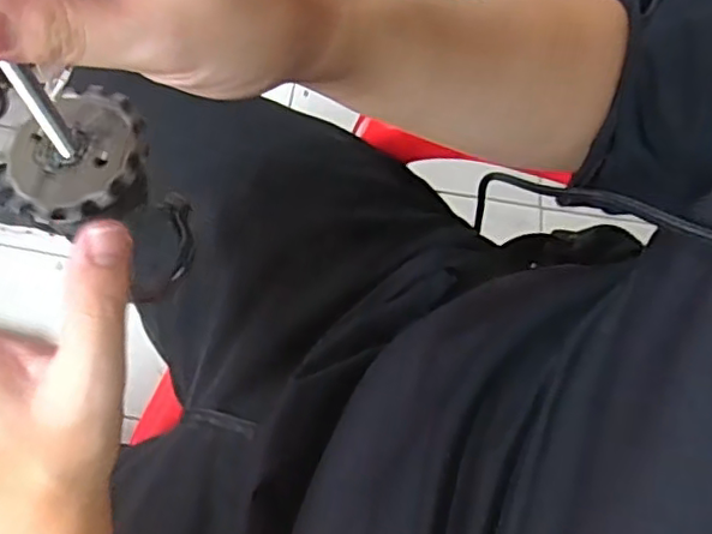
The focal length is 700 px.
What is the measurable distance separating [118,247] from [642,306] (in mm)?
178

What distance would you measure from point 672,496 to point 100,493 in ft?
0.571

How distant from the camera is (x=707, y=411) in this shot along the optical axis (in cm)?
21.0

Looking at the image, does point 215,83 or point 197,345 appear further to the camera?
point 197,345

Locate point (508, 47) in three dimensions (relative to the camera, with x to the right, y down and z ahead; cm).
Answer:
(6.5, -9.6, 30.3)

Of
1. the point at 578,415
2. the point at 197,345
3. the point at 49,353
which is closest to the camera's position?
the point at 49,353

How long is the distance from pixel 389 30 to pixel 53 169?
5.33 inches

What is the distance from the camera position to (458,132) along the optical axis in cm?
33.1

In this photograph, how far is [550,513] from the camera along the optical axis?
0.246 metres

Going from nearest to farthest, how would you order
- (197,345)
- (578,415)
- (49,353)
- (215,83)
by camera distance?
(215,83) → (49,353) → (578,415) → (197,345)

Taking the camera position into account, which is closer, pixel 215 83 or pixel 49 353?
pixel 215 83

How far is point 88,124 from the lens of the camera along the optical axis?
24.9cm

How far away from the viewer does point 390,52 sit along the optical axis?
0.842 feet

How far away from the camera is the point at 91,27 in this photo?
0.582 feet

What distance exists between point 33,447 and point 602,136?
0.287m

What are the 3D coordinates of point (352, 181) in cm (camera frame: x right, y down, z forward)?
(-0.4, -5.9, 47.1)

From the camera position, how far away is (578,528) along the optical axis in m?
0.229

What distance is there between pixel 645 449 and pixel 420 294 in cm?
22.2

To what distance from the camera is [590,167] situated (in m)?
0.370

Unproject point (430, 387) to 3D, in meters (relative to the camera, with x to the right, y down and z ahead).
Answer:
(0.030, 0.049, 0.321)

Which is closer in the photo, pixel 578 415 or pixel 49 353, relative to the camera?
pixel 49 353

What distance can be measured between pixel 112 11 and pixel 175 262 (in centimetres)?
16.7

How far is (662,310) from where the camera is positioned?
0.249m
